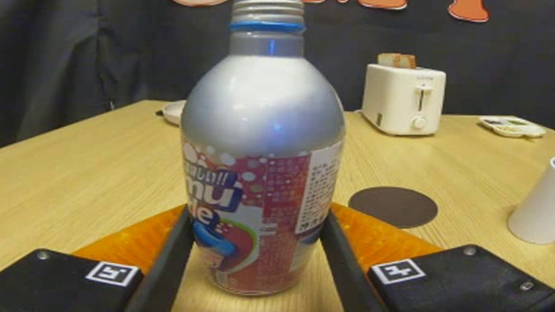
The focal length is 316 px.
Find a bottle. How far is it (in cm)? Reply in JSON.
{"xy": [260, 165], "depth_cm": 9.7}
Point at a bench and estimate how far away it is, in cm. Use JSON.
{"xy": [38, 192], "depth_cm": 24.0}
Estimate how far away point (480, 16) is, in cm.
69.1
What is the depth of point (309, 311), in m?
0.12
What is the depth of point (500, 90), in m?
0.74
